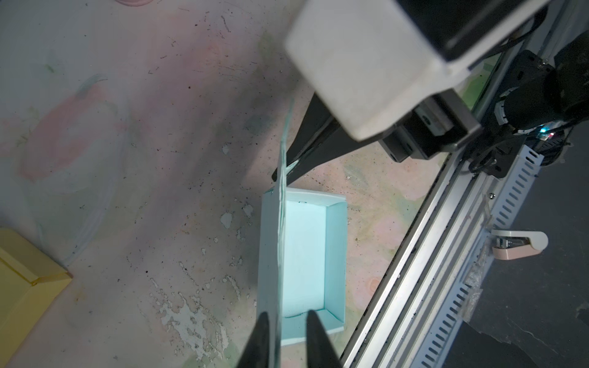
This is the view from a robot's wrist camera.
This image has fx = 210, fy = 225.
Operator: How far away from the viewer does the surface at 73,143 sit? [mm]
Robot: 311
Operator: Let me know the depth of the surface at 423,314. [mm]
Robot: 324
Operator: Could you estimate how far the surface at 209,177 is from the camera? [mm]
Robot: 317
